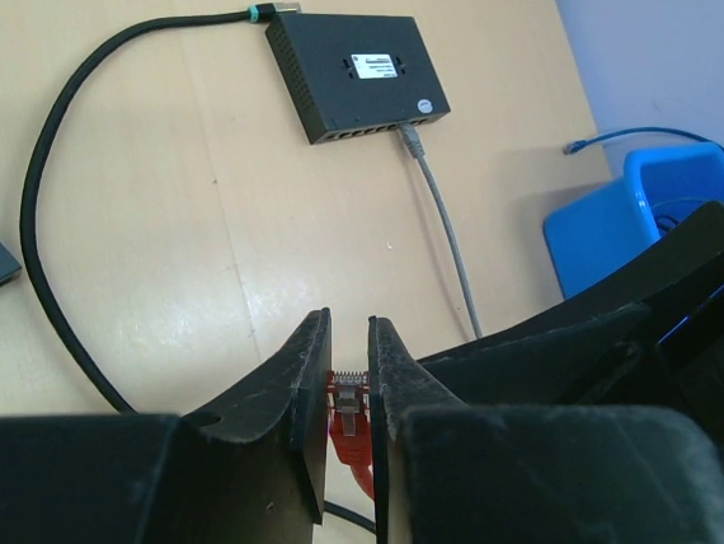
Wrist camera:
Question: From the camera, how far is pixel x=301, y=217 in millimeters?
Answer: 379 millimeters

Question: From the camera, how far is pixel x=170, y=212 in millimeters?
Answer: 321 millimeters

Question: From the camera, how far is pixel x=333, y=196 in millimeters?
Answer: 400 millimeters

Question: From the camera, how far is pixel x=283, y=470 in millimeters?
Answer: 68 millimeters

